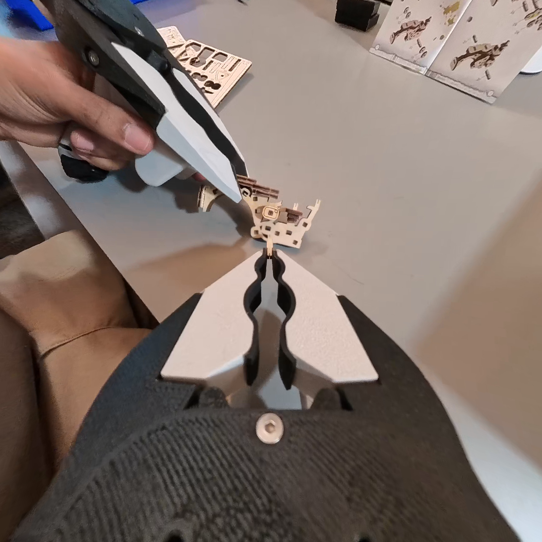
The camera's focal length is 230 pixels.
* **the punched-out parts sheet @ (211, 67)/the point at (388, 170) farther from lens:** punched-out parts sheet @ (211, 67)
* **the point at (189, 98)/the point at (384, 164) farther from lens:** point at (384, 164)
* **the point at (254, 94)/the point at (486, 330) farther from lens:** point at (254, 94)
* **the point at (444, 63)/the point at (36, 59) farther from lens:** point at (444, 63)
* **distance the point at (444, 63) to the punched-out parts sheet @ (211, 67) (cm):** 28.7
